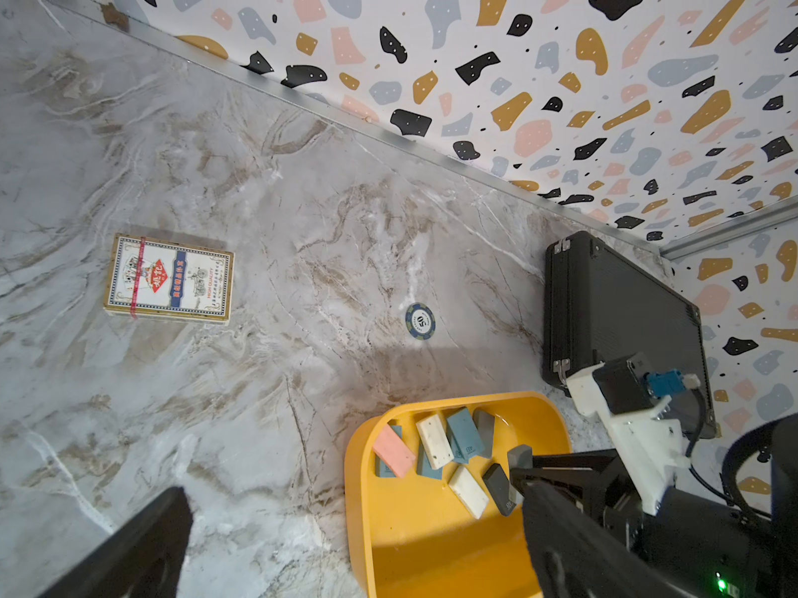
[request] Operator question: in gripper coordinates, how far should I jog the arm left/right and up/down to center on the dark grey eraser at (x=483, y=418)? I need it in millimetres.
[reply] It's 142 mm right and 181 mm down in the gripper's frame.
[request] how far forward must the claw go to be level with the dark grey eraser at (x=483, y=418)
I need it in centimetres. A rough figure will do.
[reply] 22 cm ahead.
